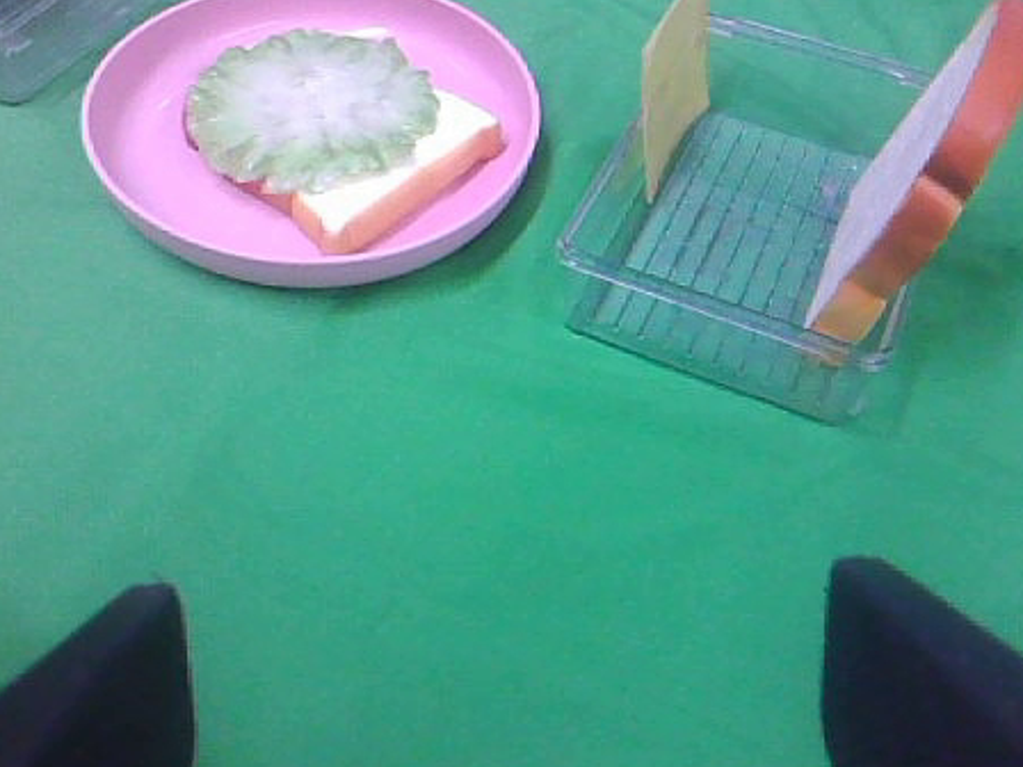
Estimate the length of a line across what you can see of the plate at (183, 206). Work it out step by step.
True span ≈ 19.9 cm
Edge pixels: (83, 131), (537, 131)
Span in the image = 537 − 83 = 454 px
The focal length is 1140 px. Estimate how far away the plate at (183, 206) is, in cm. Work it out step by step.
Distance = focal length × true span / span in the image = 1140 × 19.9 / 454 = 50.0 cm
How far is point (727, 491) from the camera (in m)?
0.428
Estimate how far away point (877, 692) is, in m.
0.106
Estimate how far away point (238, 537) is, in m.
0.405
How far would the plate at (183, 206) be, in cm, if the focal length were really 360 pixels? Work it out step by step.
Distance = focal length × true span / span in the image = 360 × 19.9 / 454 = 15.8 cm
